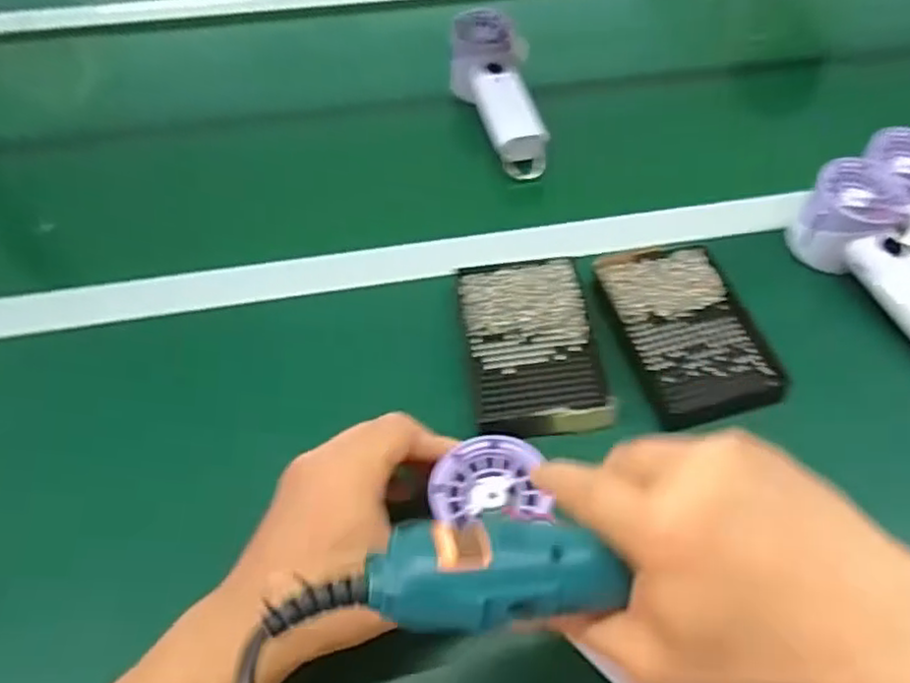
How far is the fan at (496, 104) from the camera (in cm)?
62.4
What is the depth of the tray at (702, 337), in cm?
48.4
